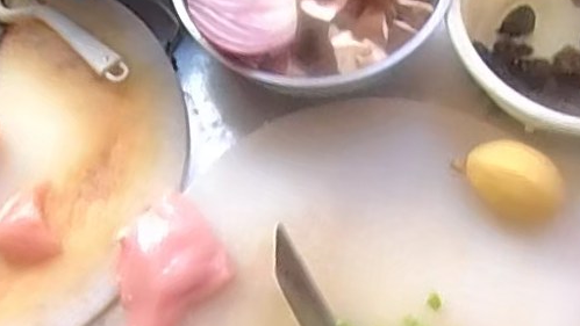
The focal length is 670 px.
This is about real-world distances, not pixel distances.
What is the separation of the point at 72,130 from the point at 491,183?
344mm

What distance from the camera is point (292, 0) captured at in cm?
51.4

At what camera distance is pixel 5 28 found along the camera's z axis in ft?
2.039

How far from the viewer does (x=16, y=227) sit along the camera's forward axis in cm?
53.9

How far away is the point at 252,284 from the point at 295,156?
0.112 m

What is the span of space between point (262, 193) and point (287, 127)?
0.068 m

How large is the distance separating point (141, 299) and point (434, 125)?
0.275 meters

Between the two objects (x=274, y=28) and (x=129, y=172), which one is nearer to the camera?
(x=274, y=28)

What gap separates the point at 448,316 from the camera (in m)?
0.499

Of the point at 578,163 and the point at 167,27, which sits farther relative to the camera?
the point at 167,27

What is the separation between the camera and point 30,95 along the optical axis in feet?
1.941

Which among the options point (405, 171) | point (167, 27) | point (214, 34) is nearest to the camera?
point (214, 34)

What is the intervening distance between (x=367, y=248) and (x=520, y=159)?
5.30 inches

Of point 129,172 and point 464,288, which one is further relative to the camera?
point 129,172

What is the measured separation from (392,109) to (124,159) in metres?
0.230

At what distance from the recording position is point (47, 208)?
1.778 ft

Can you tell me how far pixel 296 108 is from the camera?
1.916 feet

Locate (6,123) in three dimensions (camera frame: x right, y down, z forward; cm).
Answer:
(-24.1, -3.4, 58.2)

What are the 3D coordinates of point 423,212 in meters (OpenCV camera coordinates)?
(0.107, 0.039, 0.530)

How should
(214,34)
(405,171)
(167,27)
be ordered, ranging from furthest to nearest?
(167,27)
(405,171)
(214,34)

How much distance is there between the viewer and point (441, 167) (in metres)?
0.543

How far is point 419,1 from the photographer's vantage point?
1.826 feet

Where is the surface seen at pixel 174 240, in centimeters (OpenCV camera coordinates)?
(-8.8, 6.0, 52.8)
